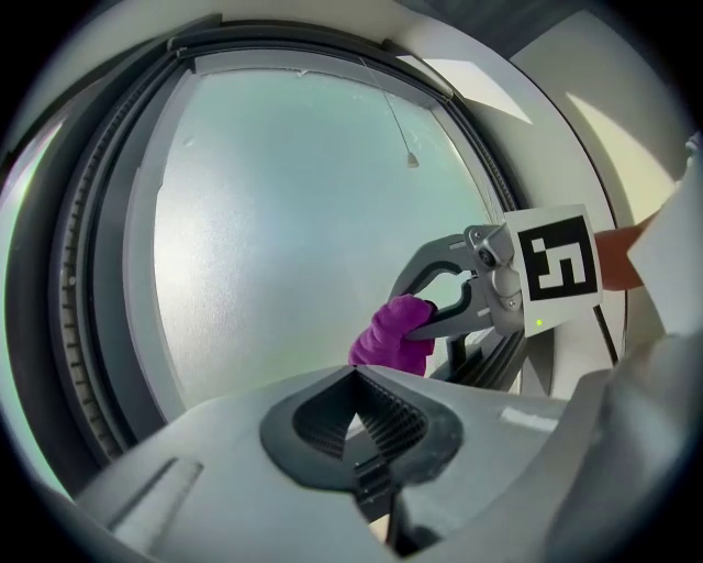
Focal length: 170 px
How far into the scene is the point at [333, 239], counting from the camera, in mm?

Around 199 mm

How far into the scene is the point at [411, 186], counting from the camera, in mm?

Around 276 mm

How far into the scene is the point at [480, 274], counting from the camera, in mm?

Around 125 mm

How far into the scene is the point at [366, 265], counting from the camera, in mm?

Around 211 mm

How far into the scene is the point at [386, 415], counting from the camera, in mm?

Around 76 mm

